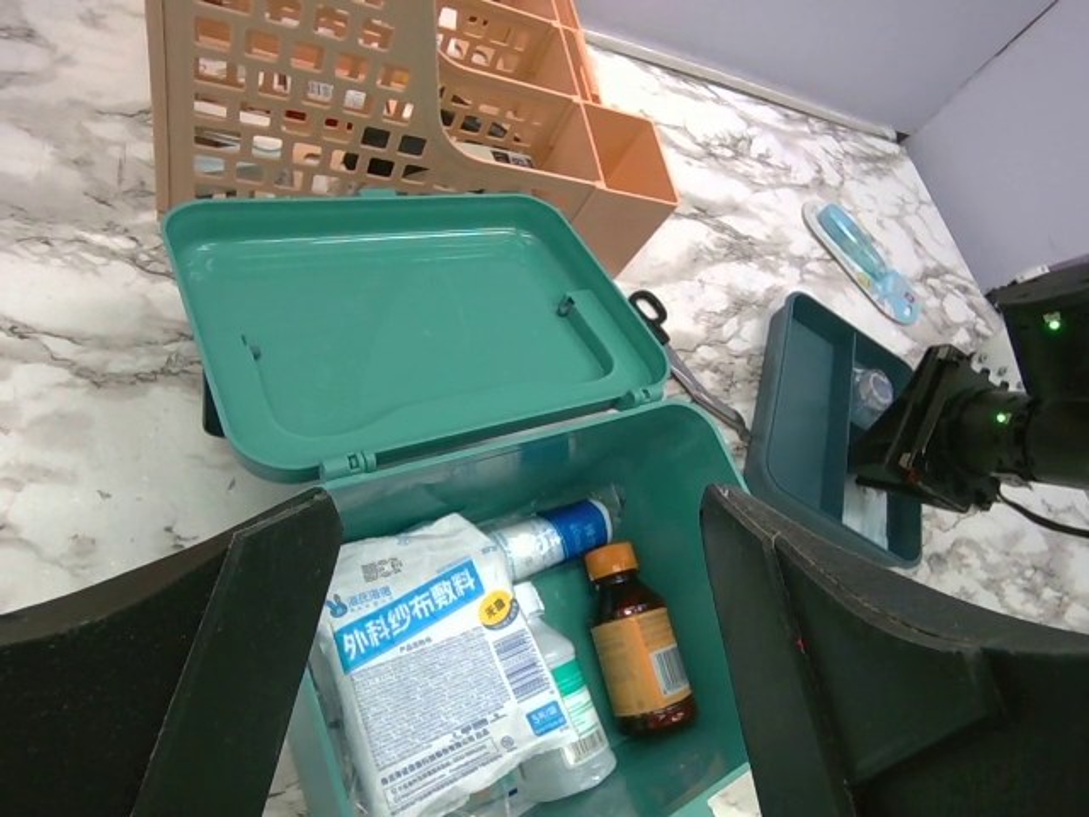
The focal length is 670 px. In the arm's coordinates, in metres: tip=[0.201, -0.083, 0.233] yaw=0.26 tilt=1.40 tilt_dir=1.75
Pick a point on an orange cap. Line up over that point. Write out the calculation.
Orange cap: pixel (610, 560)
Spot straight below the gripper: (376, 628)
Offset right in the image ≈ 0.133 m
Offset up in the image ≈ 0.057 m
Image right, in the arm's axes = (cos(yaw), sin(yaw)) = (cos(0.26), sin(0.26)) = (0.966, 0.257)
Image up, in the arm's axes = (-sin(yaw), cos(yaw)) = (-0.257, 0.966)
Move = offset right · image right + offset up · image up = 0.133 · (0.966, 0.257) + 0.057 · (-0.257, 0.966) = (0.114, 0.089) m
Goal = tip + move = (0.201, -0.083) + (0.114, 0.089) = (0.315, 0.006) m
Distance to move = √(0.114² + 0.089²) = 0.145 m
Lined up before moving (within 0.02 m)? 0.145 ≥ 0.02, so no
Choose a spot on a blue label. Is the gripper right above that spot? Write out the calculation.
Blue label: pixel (426, 605)
Spot straight below the gripper: (376, 628)
Offset right in the image ≈ 0.020 m
Offset up in the image ≈ 0.012 m
Image right, in the arm's axes = (cos(yaw), sin(yaw)) = (cos(0.26), sin(0.26)) = (0.966, 0.257)
Image up, in the arm's axes = (-sin(yaw), cos(yaw)) = (-0.257, 0.966)
Move = offset right · image right + offset up · image up = 0.020 · (0.966, 0.257) + 0.012 · (-0.257, 0.966) = (0.016, 0.017) m
Goal = tip + move = (0.201, -0.083) + (0.016, 0.017) = (0.217, -0.066) m
Distance to move = √(0.016² + 0.017²) = 0.023 m
Lined up (within 0.02 m)? 0.023 ≥ 0.02, so no
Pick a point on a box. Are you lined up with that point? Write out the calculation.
Box: pixel (433, 356)
Spot straight below the gripper: (376, 628)
Offset right in the image ≈ 0.010 m
Offset up in the image ≈ 0.129 m
Image right, in the arm's axes = (cos(yaw), sin(yaw)) = (cos(0.26), sin(0.26)) = (0.966, 0.257)
Image up, in the arm's axes = (-sin(yaw), cos(yaw)) = (-0.257, 0.966)
Move = offset right · image right + offset up · image up = 0.010 · (0.966, 0.257) + 0.129 · (-0.257, 0.966) = (-0.023, 0.127) m
Goal = tip + move = (0.201, -0.083) + (-0.023, 0.127) = (0.178, 0.044) m
Distance to move = √((-0.023)² + 0.127²) = 0.129 m
Lined up (within 0.02 m)? 0.129 ≥ 0.02, so no
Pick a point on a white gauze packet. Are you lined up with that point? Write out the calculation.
White gauze packet: pixel (448, 693)
Spot straight below the gripper: (376, 628)
Offset right in the image ≈ 0.031 m
Offset up in the image ≈ -0.023 m
Image right, in the arm's axes = (cos(yaw), sin(yaw)) = (cos(0.26), sin(0.26)) = (0.966, 0.257)
Image up, in the arm's axes = (-sin(yaw), cos(yaw)) = (-0.257, 0.966)
Move = offset right · image right + offset up · image up = 0.031 · (0.966, 0.257) + (-0.023) · (-0.257, 0.966) = (0.036, -0.014) m
Goal = tip + move = (0.201, -0.083) + (0.036, -0.014) = (0.237, -0.097) m
Distance to move = √(0.036² + (-0.014)²) = 0.039 m
Lined up (within 0.02 m)? 0.039 ≥ 0.02, so no
